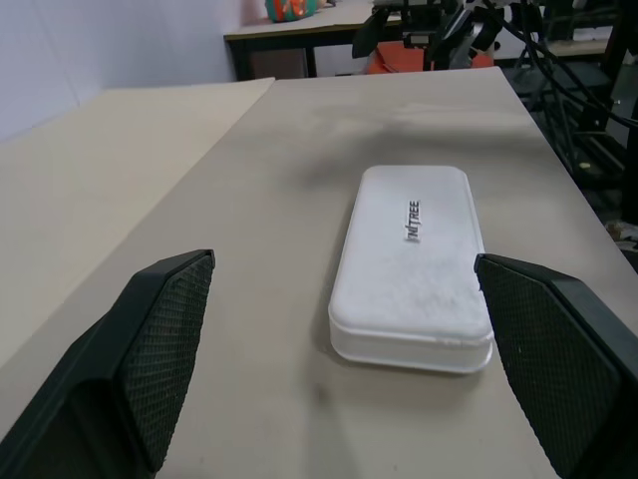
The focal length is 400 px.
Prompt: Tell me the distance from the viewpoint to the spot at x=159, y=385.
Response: 6.9 cm.

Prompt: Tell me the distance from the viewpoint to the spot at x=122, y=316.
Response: 6.5 cm.

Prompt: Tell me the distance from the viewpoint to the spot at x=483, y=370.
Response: 19.1 cm.

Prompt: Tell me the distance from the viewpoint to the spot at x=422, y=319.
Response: 19.3 cm.

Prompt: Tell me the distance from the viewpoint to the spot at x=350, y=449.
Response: 16.9 cm.

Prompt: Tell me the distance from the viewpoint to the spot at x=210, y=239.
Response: 31.6 cm.

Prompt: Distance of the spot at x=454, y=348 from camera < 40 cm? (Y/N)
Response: Y.

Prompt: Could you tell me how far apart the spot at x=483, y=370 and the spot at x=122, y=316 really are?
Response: 17.7 cm.

